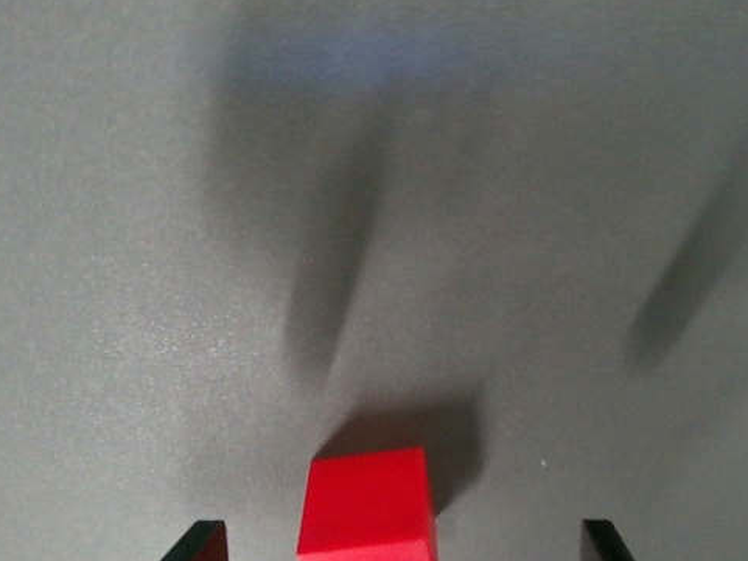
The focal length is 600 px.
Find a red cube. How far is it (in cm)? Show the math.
Pixel: (369, 533)
Edge pixels: (297, 547), (434, 529)
Apparent size = sqrt((434 - 297)**2 + (547 - 529)**2) = 138 px
True size ~ 3.5 cm
Distance = focal length * true size / apparent size = 600 * 3.5 / 138 = 15.2 cm
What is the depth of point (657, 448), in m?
0.189
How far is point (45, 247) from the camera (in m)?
0.144
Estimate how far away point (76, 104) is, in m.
0.127
